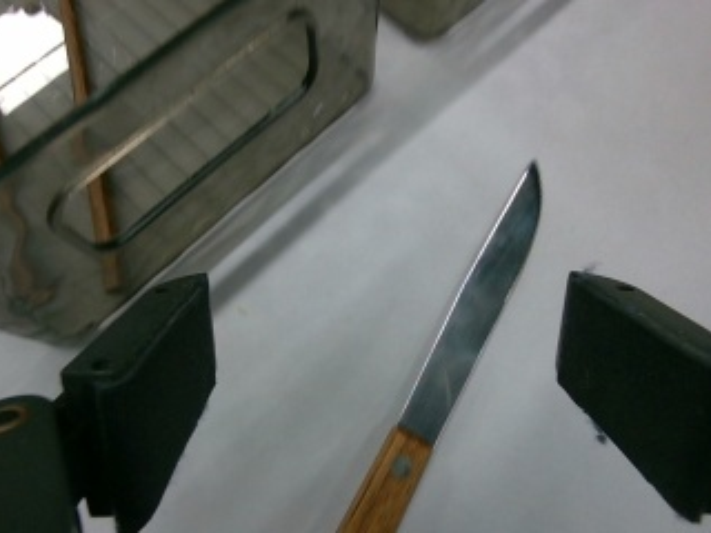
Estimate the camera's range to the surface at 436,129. Close to 18.4 centimetres.
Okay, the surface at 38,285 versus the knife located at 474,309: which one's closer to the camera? The surface at 38,285 is nearer the lens.
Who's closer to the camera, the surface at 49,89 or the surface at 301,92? It looks like the surface at 301,92 is nearer.
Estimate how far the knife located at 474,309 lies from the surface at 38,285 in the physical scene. 12.6 centimetres or so.
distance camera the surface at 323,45 That's 14.3 centimetres.
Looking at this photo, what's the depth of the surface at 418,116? The depth is 18.6 centimetres.
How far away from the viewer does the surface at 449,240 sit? The camera is 16.9 centimetres from the surface at 449,240.
